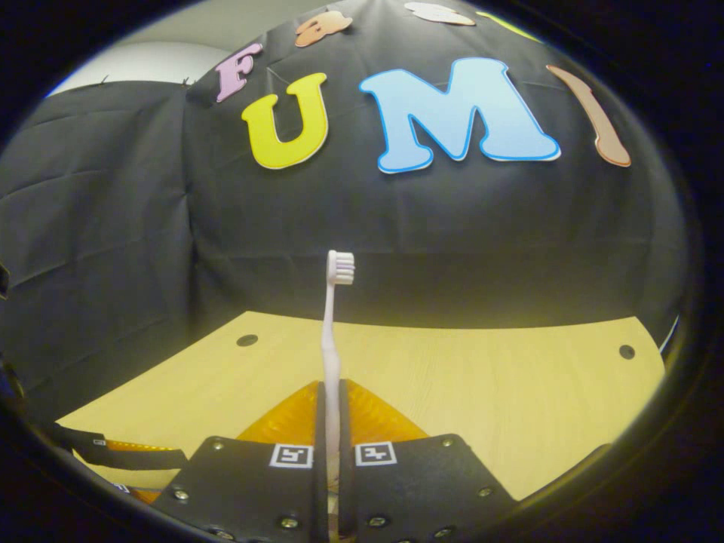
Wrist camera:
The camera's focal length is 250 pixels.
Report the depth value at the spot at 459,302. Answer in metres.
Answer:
0.47 metres
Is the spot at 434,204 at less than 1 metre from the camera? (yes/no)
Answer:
Yes
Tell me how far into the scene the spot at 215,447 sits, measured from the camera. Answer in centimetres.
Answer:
5 centimetres
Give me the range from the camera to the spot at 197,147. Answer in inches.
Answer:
24 inches
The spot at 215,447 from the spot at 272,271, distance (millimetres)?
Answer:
625 millimetres
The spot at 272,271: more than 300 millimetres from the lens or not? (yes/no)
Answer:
Yes
